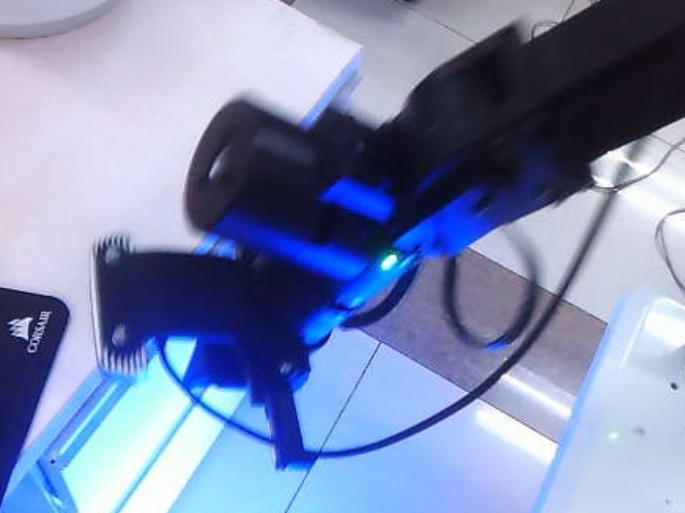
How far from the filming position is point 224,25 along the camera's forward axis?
63.3 centimetres

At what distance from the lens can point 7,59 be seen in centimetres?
56.3

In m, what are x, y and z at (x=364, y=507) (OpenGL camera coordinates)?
(0.036, -0.413, -1.174)

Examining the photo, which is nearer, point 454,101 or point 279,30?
point 454,101

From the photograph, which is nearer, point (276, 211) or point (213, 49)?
point (276, 211)

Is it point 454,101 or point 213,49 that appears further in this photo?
point 213,49

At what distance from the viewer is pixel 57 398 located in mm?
438

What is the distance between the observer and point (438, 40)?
1.83 metres

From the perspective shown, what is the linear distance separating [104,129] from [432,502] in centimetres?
89.3

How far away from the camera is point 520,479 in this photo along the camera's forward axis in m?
1.25

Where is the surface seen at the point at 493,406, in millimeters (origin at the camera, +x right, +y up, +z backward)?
(279, -278, -1316)

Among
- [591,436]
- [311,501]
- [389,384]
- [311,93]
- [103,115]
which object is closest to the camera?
[591,436]

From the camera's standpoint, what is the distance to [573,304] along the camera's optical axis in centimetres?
147.8

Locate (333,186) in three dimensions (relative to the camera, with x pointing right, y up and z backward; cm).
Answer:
(-0.4, 2.9, -29.1)

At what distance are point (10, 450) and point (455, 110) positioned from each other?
0.32m

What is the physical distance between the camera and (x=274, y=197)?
0.29m

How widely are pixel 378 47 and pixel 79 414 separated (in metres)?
1.46

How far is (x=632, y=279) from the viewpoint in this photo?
154.5cm

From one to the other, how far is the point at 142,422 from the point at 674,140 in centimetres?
159.8

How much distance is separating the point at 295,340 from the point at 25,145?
0.921ft

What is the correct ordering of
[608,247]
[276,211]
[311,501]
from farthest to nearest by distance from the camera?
[608,247], [311,501], [276,211]

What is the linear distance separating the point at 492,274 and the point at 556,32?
1.23m

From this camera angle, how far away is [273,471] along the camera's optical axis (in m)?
1.18
